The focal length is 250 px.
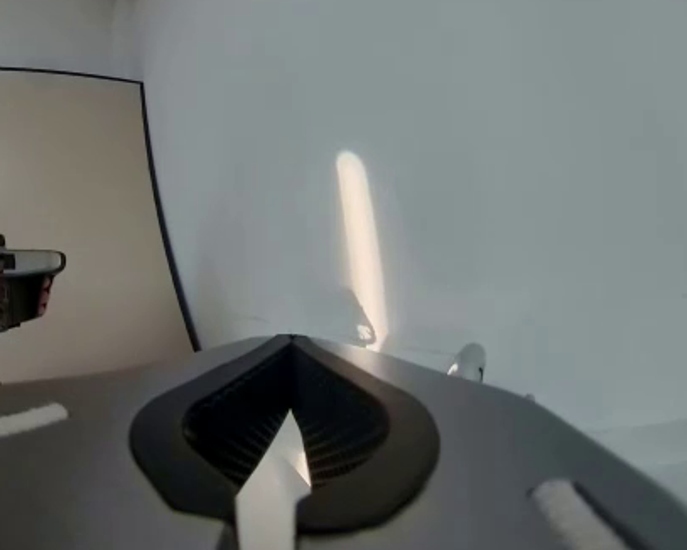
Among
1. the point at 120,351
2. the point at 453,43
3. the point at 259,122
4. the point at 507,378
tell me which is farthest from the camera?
the point at 120,351

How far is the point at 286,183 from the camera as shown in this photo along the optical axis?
427mm

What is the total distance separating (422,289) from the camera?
369 millimetres

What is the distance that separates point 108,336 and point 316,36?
89.7 centimetres

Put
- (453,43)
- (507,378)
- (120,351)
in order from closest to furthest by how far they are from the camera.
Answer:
(453,43) < (507,378) < (120,351)

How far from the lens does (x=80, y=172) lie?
0.48 meters

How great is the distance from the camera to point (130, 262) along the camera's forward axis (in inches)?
24.42

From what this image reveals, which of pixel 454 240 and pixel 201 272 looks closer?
pixel 454 240

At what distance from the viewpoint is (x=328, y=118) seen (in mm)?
349

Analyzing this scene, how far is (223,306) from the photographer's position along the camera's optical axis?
64.5 centimetres

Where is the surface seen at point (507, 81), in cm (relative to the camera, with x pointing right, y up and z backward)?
(20.7, 21.3, -22.8)

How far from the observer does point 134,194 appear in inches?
24.62

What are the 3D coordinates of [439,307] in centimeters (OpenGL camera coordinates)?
(13.5, -4.9, -36.4)

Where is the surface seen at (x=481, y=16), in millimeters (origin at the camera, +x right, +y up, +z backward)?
(194, 305, -203)

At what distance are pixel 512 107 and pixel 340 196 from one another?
0.27 m

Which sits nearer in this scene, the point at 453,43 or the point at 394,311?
the point at 453,43

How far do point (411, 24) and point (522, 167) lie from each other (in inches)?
9.54

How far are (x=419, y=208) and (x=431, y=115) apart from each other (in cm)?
12.4

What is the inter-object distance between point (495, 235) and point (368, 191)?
180 millimetres

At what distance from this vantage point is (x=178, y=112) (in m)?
0.54

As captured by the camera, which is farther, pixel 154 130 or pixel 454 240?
pixel 154 130

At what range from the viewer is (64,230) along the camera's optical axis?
1.498ft

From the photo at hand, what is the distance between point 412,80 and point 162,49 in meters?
0.88
